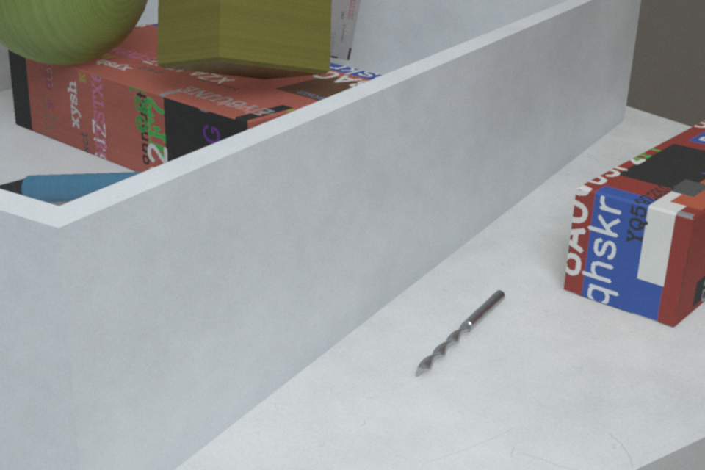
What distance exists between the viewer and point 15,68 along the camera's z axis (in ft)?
1.570

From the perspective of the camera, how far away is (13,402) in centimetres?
22.4

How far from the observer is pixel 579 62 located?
0.455 metres

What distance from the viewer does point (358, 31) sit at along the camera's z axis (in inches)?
23.71

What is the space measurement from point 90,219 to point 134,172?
0.178m

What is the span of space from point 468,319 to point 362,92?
0.080 meters

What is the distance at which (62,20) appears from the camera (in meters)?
0.412

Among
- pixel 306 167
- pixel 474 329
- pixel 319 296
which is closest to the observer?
pixel 306 167

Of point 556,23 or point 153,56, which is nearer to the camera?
point 556,23

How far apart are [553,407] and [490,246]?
110mm

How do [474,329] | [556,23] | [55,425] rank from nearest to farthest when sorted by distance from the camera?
[55,425] < [474,329] < [556,23]

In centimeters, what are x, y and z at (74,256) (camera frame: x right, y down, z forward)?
(-5.5, 0.4, 20.3)

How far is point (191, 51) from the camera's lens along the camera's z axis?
0.384m

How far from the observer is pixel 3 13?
1.348ft

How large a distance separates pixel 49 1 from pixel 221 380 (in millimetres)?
214

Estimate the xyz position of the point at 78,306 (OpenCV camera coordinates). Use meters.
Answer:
(-0.056, 0.015, 0.207)

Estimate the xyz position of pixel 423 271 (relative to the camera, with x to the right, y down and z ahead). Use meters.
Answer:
(0.025, 0.013, 0.356)

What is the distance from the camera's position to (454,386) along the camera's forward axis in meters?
0.290

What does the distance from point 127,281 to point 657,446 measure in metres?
0.144

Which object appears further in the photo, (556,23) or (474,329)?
(556,23)

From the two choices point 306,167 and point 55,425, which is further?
point 306,167

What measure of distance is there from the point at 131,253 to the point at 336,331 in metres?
0.104

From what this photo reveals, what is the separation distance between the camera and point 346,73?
45.0cm
